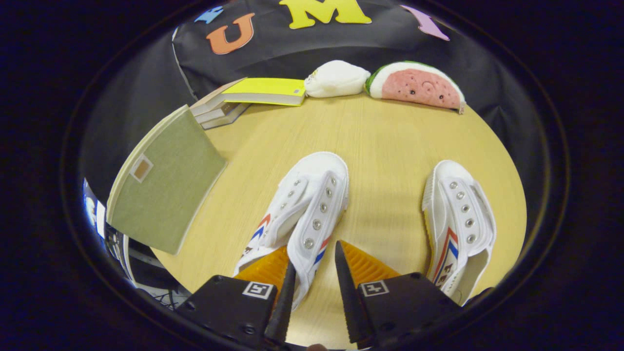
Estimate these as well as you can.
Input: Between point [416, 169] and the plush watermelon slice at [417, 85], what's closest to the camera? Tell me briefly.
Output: Going with point [416, 169].
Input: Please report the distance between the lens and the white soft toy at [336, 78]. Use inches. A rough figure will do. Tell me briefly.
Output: Approximately 13 inches.
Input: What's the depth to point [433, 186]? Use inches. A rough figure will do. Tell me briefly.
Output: Its depth is about 6 inches.
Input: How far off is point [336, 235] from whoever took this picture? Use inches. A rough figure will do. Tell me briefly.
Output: Close to 7 inches.
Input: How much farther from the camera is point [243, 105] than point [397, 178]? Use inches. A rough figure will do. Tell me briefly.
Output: Estimated 11 inches.
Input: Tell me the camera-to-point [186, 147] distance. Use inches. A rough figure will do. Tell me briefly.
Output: It's roughly 8 inches from the lens.
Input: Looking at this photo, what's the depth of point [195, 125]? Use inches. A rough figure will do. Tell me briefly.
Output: About 8 inches from the camera.
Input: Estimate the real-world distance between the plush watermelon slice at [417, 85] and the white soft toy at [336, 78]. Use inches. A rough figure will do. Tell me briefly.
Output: approx 9 inches
